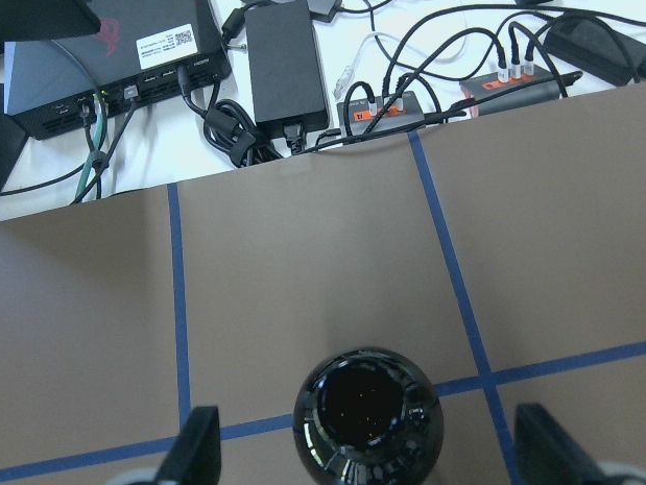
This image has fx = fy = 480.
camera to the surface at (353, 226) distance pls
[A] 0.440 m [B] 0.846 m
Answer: A
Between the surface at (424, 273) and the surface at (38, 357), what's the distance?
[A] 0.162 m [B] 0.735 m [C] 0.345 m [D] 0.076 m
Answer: C
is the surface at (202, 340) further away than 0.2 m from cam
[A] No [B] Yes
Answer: B
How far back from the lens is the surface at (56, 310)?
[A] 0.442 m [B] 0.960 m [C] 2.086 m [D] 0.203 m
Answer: A
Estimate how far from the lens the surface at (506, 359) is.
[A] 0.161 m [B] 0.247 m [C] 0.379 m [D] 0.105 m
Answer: C
